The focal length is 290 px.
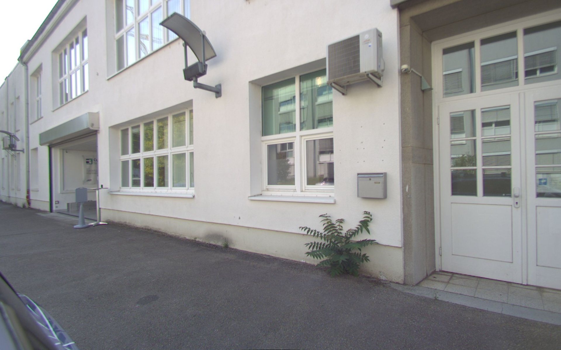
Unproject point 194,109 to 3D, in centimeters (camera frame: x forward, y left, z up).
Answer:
(738, 207, 159)

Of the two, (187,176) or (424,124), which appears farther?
(187,176)

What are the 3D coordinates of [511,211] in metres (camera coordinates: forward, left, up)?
(3.62, -2.92, -0.45)

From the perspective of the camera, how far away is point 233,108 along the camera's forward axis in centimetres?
562

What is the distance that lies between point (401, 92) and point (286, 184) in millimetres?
2428

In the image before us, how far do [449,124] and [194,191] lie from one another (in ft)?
16.3

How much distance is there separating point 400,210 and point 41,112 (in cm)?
1928

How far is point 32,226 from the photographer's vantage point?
10.1 meters

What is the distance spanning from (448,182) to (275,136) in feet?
9.37

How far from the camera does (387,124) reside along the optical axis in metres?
3.72

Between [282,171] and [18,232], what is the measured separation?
8.27 meters

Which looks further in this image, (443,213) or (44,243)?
(44,243)

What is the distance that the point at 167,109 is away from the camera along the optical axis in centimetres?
737

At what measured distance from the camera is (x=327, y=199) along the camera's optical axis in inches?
181

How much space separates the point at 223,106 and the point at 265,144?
114 centimetres

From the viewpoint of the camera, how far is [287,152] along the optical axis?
7.28m

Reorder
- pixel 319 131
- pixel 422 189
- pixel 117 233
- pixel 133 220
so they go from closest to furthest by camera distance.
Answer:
1. pixel 422 189
2. pixel 319 131
3. pixel 133 220
4. pixel 117 233

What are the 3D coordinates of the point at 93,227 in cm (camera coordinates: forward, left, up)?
(879, 552, -158)

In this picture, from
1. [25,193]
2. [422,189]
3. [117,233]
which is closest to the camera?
[422,189]

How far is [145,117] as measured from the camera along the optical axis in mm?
8343

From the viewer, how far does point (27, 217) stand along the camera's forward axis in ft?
43.0

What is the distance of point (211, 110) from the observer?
607 cm
